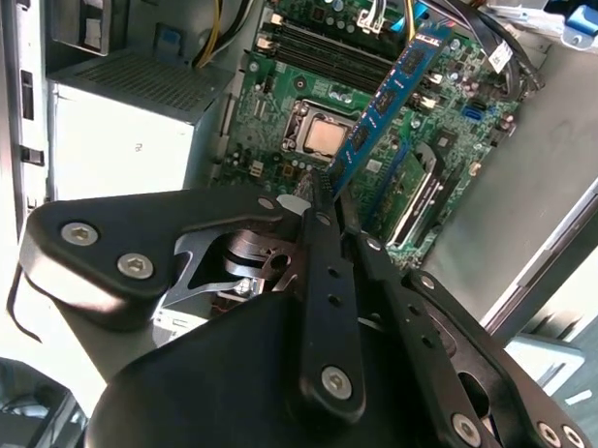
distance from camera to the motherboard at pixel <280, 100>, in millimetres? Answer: The camera's distance to the motherboard at pixel <280, 100> comes out to 349 mm.
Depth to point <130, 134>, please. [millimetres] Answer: The estimated depth of point <130, 134> from the camera is 221 mm.
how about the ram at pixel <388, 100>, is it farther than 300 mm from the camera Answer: No.
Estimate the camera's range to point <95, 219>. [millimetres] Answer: The depth at point <95, 219> is 82 mm.
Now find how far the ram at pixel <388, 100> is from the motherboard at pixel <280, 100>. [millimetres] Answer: The Euclidean distance from the motherboard at pixel <280, 100> to the ram at pixel <388, 100> measures 200 mm.
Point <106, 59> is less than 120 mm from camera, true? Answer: No.
